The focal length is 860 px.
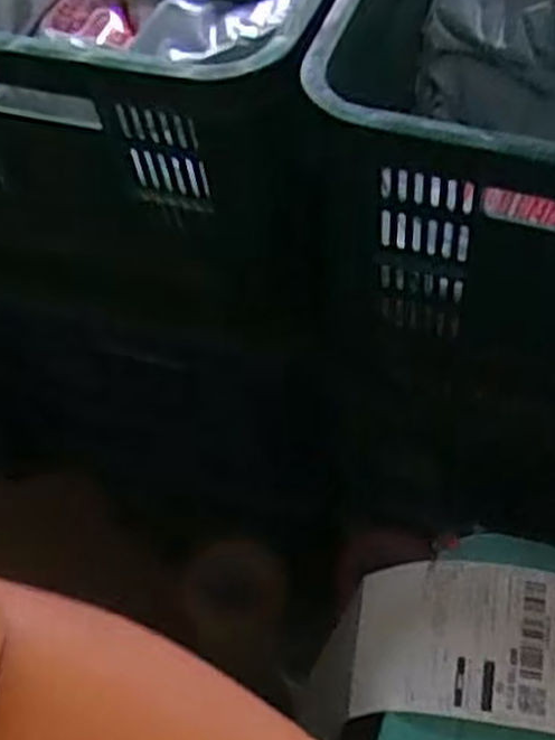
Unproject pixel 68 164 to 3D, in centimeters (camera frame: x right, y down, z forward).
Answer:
(-15.7, -15.3, 69.3)

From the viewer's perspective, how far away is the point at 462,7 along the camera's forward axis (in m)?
0.841

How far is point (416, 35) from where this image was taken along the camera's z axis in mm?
813

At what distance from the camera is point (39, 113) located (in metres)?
0.655

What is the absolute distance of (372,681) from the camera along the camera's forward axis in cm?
50.5

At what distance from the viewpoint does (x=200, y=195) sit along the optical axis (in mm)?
675

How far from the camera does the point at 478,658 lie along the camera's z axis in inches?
19.60

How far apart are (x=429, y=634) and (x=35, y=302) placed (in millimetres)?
550

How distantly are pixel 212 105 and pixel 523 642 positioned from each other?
398mm

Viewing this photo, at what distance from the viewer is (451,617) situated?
1.679ft

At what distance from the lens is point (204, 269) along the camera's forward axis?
2.420 ft

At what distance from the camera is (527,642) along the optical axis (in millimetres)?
502

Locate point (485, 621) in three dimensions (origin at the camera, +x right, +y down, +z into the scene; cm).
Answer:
(12.8, 15.6, 50.9)

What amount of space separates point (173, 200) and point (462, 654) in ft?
1.307

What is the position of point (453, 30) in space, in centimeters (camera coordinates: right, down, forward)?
(16.1, -30.2, 81.1)
